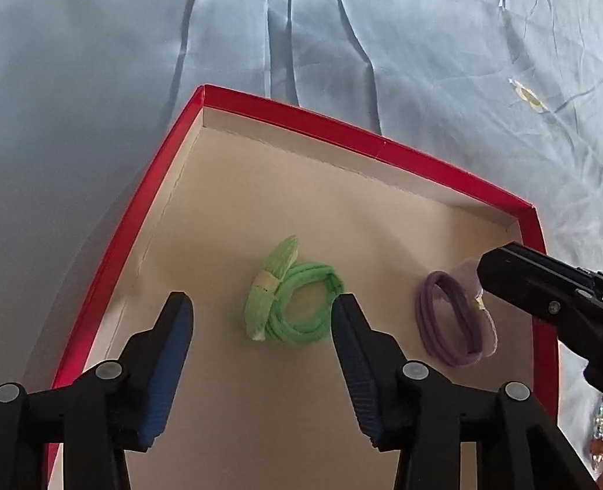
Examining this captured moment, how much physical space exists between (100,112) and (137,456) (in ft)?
0.625

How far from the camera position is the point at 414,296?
170mm

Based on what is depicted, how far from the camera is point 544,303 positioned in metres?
0.116

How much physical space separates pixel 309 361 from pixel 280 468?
46 millimetres

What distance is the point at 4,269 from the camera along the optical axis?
12.6cm

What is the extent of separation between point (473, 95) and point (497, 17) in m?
0.152

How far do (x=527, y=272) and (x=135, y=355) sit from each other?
13.9 centimetres

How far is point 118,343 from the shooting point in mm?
122

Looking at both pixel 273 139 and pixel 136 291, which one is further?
pixel 273 139

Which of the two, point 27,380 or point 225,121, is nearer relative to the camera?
point 27,380

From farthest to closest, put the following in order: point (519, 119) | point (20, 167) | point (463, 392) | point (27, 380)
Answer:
point (519, 119) → point (20, 167) → point (27, 380) → point (463, 392)

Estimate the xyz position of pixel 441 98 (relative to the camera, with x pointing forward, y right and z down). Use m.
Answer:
(0.237, 0.106, -0.105)

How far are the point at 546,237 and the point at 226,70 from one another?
0.264m

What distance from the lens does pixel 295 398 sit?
134mm

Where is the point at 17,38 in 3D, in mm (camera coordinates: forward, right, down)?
(187, -227, -164)

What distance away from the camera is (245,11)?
0.242m

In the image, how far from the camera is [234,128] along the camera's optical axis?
175 millimetres

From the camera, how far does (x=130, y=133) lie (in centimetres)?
18.4

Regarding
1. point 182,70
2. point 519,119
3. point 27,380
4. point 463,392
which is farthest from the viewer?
point 519,119

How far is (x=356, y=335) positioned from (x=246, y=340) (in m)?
0.057

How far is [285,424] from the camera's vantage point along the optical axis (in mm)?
128

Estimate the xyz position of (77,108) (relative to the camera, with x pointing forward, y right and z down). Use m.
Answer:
(0.183, -0.140, -0.085)

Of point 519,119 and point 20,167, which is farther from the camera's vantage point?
point 519,119
